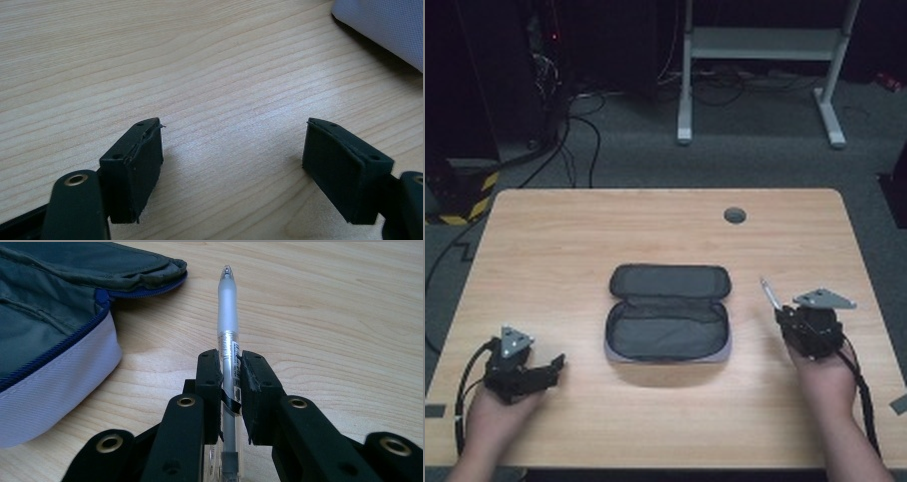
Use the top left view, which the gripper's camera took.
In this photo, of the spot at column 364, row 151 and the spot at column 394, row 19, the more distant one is the spot at column 394, row 19.
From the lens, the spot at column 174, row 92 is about 5.0 inches away.
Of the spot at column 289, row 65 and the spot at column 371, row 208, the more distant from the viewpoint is the spot at column 289, row 65.
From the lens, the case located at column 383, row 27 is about 5.0 inches away.
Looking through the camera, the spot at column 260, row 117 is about 4.7 inches away.
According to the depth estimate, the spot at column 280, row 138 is 4.5 inches from the camera.
